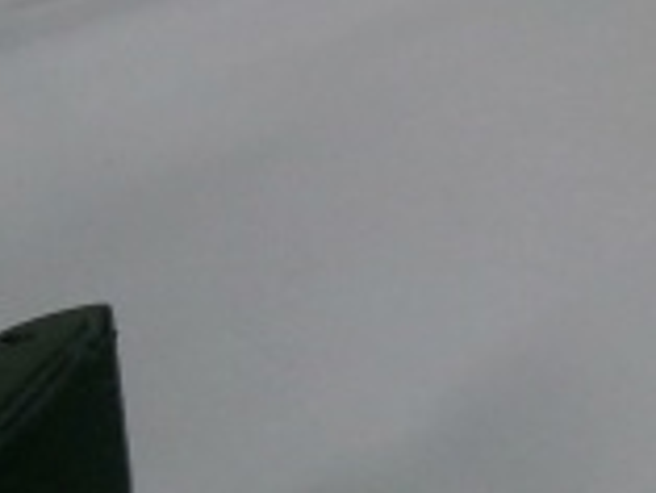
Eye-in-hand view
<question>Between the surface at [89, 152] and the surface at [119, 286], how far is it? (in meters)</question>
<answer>0.034 m</answer>
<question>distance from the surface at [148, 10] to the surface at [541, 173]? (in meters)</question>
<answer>0.099 m</answer>
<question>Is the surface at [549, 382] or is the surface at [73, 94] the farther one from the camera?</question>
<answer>the surface at [73, 94]</answer>
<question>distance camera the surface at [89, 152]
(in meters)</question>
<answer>0.187 m</answer>
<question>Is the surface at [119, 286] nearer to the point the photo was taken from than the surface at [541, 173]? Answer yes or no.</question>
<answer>yes</answer>
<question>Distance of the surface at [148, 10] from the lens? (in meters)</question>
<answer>0.218 m</answer>
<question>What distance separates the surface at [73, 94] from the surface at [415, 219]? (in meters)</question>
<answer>0.077 m</answer>
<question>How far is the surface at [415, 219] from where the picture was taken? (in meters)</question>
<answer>0.184 m</answer>
